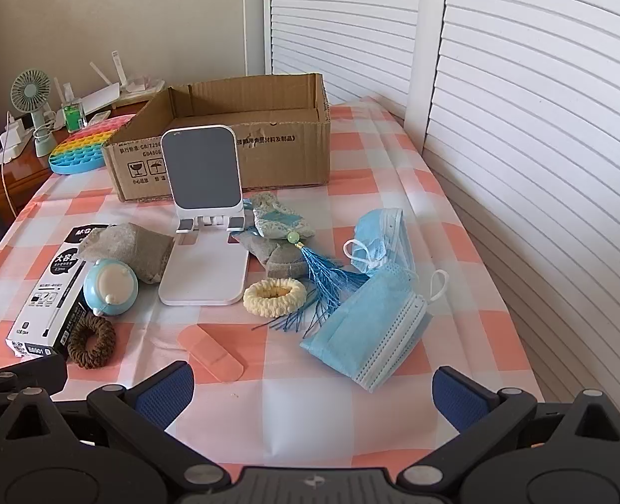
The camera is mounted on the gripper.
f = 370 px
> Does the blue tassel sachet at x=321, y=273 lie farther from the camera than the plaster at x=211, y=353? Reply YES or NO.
YES
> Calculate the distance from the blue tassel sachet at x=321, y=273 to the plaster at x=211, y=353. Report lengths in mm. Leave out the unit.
106
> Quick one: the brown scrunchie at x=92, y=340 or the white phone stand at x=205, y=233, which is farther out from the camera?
white phone stand
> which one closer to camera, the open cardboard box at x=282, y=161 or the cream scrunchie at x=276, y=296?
cream scrunchie
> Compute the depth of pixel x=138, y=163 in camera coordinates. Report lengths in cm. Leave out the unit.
37.1
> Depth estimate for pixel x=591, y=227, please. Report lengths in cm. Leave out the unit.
31.2
